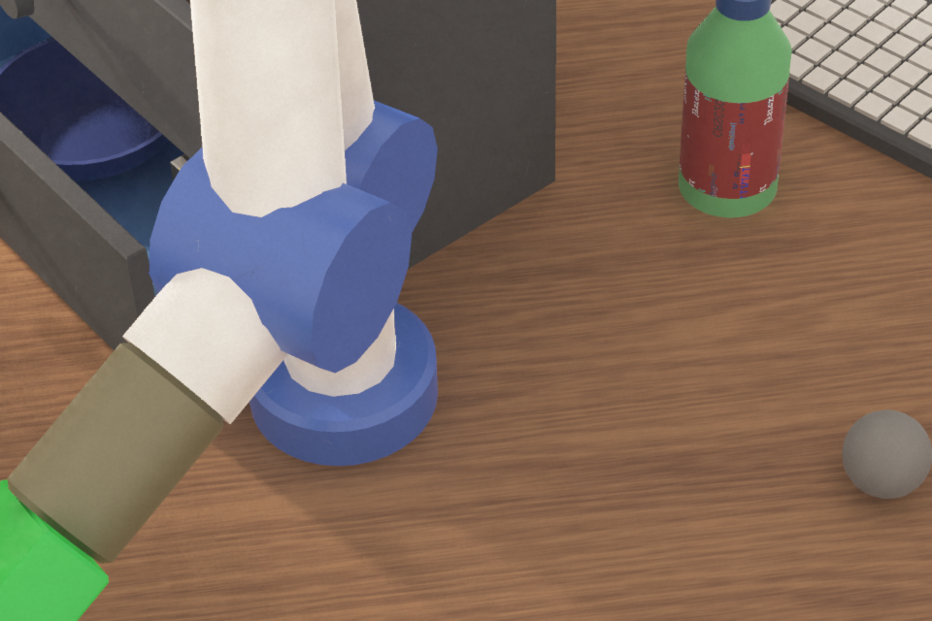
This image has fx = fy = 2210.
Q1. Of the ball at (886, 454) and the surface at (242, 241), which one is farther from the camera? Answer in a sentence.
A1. The ball at (886, 454) is farther.

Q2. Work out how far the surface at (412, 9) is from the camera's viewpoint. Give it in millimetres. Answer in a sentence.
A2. I'd say 1129 millimetres.

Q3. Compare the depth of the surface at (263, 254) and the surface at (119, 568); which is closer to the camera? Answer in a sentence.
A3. Pretty sure it's the surface at (263, 254).

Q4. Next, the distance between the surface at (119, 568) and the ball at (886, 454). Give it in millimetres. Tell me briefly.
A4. 388 millimetres or so.

